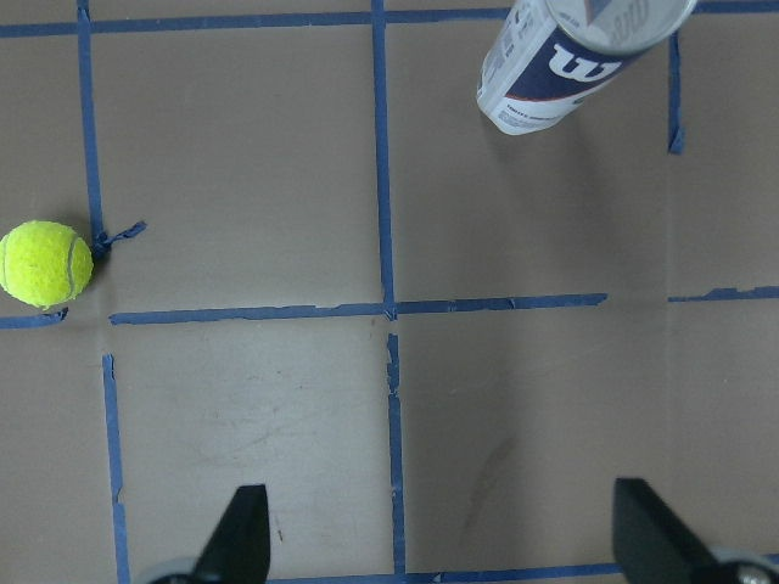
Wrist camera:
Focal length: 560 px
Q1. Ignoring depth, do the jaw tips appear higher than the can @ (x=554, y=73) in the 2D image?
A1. no

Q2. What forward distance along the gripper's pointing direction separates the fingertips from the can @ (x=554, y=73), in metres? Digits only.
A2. 0.171

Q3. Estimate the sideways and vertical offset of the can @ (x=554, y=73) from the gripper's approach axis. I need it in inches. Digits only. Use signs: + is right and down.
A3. (+3.1, -6.4)

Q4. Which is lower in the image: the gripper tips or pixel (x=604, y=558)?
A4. pixel (x=604, y=558)

